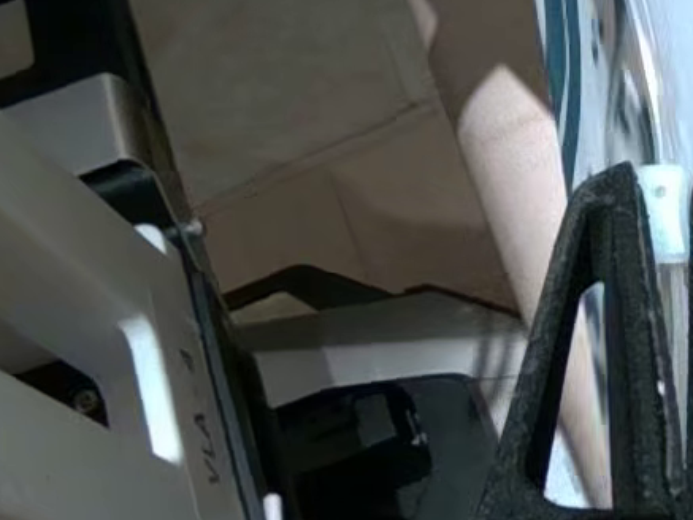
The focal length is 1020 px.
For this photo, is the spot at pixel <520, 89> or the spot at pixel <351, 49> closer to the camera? Going with the spot at pixel <520, 89>.
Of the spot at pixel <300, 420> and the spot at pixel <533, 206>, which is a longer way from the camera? It would be the spot at pixel <300, 420>.
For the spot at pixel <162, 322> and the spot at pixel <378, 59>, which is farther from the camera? The spot at pixel <378, 59>.
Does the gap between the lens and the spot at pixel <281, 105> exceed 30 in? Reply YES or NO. YES
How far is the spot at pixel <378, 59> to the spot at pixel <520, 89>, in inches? That's roughly 40.0 in.
